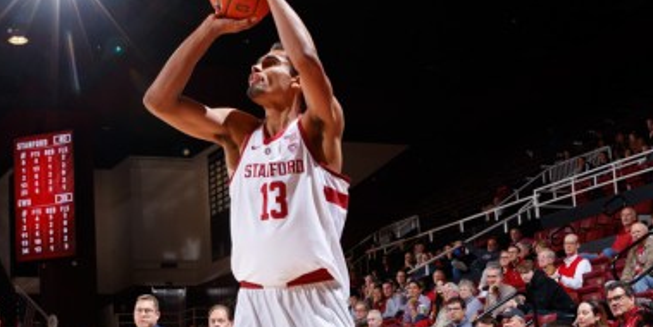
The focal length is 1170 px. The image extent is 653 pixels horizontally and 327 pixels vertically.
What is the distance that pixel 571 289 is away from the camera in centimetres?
1072

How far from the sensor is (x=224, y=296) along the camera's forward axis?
23.2m

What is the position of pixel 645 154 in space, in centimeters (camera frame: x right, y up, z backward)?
(371, 10, -1397)

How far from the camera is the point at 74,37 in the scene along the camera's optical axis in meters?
18.4

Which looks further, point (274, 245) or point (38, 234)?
point (38, 234)

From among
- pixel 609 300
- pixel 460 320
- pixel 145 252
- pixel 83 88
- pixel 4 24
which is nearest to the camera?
pixel 609 300

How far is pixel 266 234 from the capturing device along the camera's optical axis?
3706 mm

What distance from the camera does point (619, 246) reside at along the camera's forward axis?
11500 mm

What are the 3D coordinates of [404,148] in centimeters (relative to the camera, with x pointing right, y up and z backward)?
(155, 29, -2368)

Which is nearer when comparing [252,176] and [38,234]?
[252,176]

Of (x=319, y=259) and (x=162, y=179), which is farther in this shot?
(x=162, y=179)

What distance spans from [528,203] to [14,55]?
8.40 m

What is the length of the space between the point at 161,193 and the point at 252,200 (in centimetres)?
2201

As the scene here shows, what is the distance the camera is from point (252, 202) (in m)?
3.78

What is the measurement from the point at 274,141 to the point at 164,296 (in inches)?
807

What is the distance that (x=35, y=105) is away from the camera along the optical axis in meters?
20.5

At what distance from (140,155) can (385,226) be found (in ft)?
20.9

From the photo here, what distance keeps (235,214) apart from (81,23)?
14.3m

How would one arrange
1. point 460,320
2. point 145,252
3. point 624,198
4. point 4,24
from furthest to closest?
point 145,252 > point 4,24 > point 624,198 > point 460,320

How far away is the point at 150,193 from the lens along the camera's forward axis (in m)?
25.4

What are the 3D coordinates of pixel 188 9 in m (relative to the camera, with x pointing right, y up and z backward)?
(-1.95, 2.18, -16.48)

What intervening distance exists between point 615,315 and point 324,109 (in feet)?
15.8

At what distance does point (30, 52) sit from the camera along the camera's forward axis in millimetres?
18664
